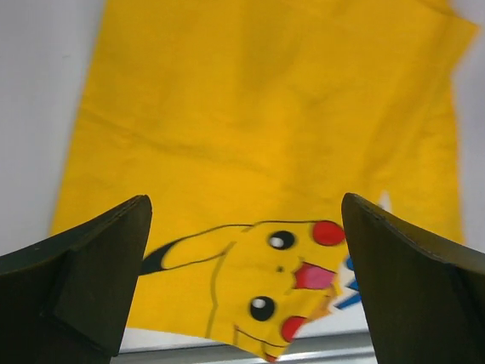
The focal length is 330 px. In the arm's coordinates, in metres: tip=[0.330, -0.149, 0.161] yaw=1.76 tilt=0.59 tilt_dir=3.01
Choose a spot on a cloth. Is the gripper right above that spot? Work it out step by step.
Cloth: pixel (260, 88)
Where the gripper would land: (213, 131)
Gap right in the picture: about 0.040 m
Gap up in the picture: about 0.036 m
Picture right, in the arm's axes = (cos(yaw), sin(yaw)) = (cos(1.76), sin(1.76)) = (-0.188, 0.982)
Picture up, in the arm's axes = (-sin(yaw), cos(yaw)) = (-0.982, -0.188)
Move = gap right * picture right + gap up * picture up = 0.040 * (-0.188, 0.982) + 0.036 * (-0.982, -0.188) = (-0.043, 0.033) m
Target = tip + move = (0.330, -0.149) + (-0.043, 0.033) = (0.287, -0.116) m
Distance to move = sqrt((-0.043)^2 + 0.033^2) = 0.054 m
Lined up (within 0.02 m)? 0.054 >= 0.02, so no
